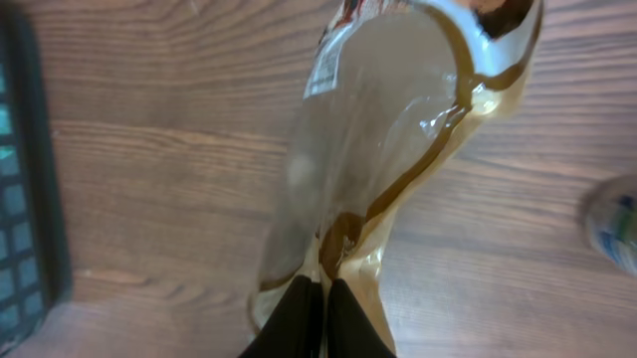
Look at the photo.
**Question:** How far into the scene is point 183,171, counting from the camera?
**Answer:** 0.314 metres.

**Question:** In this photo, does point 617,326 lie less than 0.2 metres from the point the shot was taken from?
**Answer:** No.

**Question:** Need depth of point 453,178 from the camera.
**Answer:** 0.269 metres.

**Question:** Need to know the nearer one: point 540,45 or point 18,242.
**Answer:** Point 540,45.

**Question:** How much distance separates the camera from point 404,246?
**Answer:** 0.287 metres.

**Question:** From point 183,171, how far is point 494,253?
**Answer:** 0.293 metres.

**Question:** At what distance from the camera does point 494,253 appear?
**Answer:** 0.274 metres.

